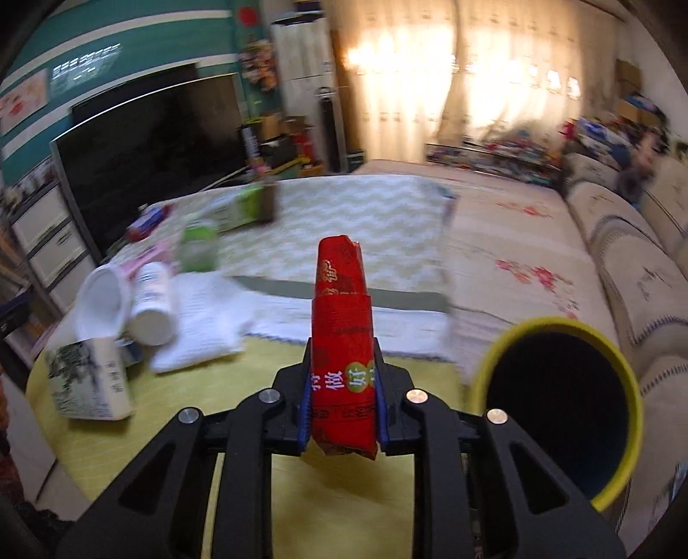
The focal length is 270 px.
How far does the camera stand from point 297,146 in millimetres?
2112

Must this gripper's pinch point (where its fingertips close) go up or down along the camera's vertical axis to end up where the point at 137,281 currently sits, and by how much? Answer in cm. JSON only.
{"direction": "up", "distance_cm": 3.7}

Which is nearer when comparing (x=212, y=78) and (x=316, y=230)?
(x=316, y=230)

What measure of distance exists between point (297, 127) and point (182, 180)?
113.5 cm

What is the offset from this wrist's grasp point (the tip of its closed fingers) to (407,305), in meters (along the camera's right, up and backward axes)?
(0.058, 0.016, -0.101)

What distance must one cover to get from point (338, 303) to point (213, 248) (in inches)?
10.05

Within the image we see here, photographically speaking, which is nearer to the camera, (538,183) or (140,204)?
(140,204)

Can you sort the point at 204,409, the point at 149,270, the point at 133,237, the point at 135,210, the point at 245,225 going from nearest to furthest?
the point at 204,409 → the point at 149,270 → the point at 245,225 → the point at 133,237 → the point at 135,210

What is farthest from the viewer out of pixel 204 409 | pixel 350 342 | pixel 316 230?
pixel 316 230

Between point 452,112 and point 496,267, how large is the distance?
1954 mm

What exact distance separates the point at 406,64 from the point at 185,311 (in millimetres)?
2829

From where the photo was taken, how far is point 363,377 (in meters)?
0.083

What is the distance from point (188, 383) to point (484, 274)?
1082 mm

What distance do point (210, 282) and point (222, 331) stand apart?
0.200ft

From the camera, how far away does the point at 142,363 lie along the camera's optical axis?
8.09 inches

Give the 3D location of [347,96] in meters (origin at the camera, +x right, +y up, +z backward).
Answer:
(0.065, 1.938, -2.276)

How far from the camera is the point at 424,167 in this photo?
2.148 meters

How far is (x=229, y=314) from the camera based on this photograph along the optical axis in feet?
0.746

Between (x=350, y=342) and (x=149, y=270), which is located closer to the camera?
(x=350, y=342)

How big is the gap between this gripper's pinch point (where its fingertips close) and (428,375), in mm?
84

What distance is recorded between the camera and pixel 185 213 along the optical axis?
468mm

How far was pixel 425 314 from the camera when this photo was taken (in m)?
0.219

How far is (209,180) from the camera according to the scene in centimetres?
169.4

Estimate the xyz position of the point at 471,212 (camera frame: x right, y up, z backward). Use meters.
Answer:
(0.775, 0.414, -1.399)

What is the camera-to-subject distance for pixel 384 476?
127mm

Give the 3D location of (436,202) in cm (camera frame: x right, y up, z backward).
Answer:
(14.8, 12.4, -38.0)

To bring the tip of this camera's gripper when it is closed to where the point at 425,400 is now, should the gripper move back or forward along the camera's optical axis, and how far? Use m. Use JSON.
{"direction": "back", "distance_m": 0.058}
